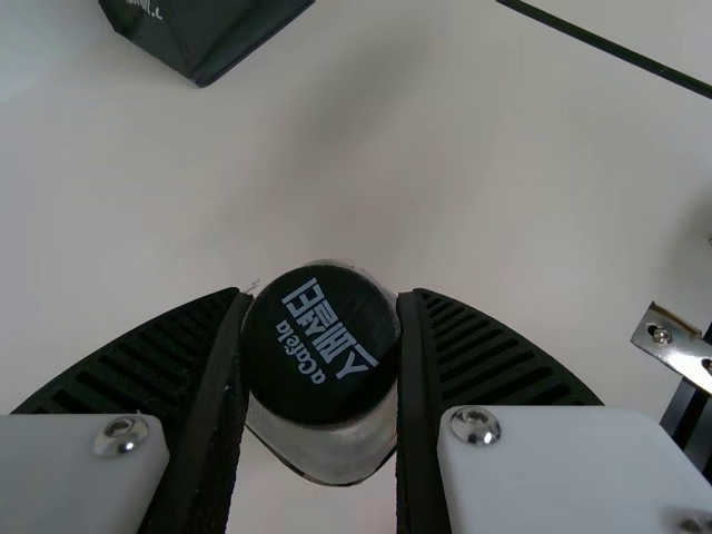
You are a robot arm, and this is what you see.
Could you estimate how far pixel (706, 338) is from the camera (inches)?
12.2 inches.
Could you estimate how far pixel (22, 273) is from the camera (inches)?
13.2 inches.
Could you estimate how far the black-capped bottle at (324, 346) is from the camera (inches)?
4.1 inches.
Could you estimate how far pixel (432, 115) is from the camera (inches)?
15.6 inches.
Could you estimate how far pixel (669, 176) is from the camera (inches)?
14.3 inches.
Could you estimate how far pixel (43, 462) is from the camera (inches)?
2.5 inches.
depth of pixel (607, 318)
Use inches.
12.4 inches.
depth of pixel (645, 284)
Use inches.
12.8 inches.
